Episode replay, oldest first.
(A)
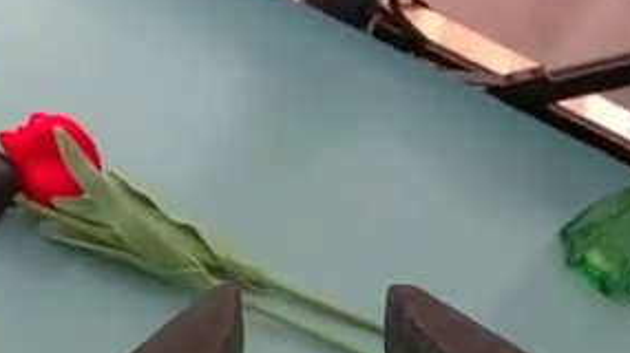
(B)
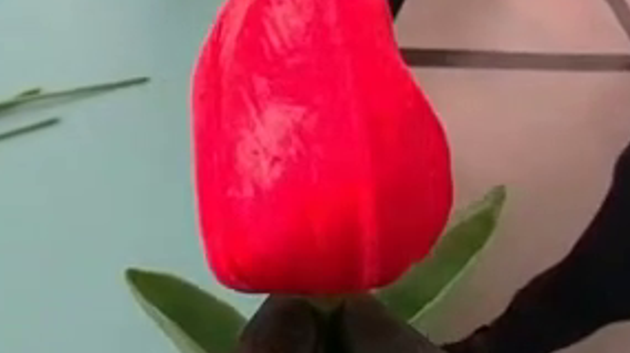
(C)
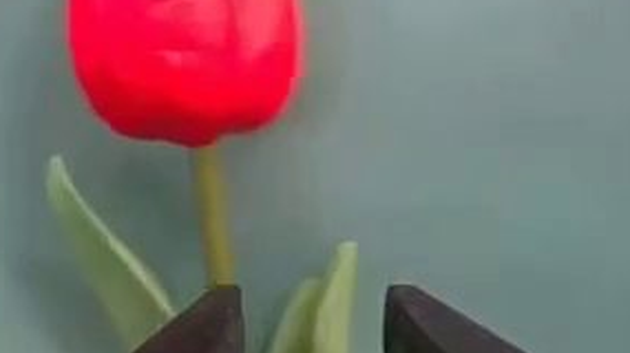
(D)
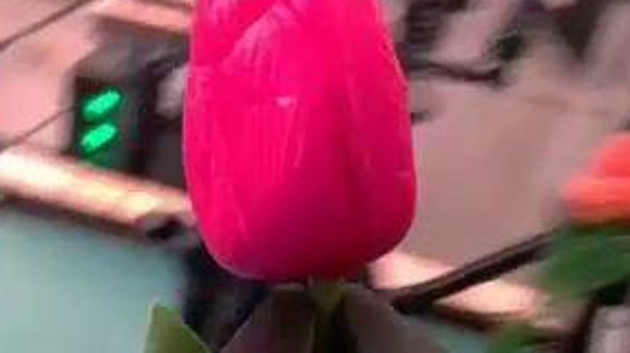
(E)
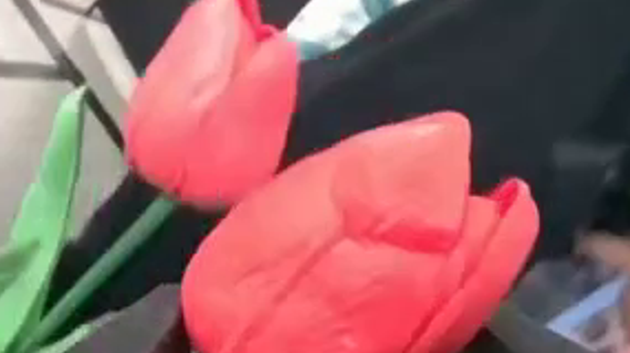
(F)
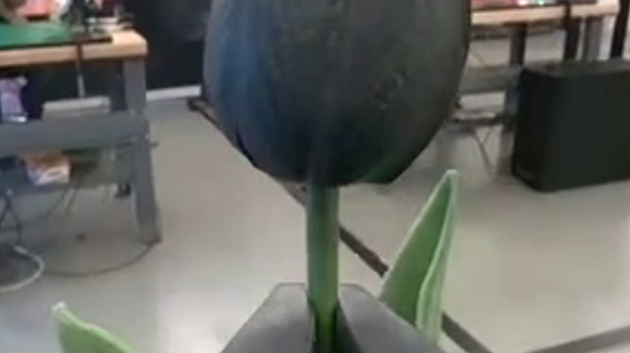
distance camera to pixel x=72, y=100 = 3.022 m
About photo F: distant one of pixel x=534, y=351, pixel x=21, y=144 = pixel x=21, y=144
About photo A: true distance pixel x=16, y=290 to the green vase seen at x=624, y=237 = 0.383 m
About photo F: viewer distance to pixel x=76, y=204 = 3.376 m
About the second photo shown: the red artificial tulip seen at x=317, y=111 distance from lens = 0.092 m
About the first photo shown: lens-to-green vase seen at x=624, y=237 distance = 0.489 m
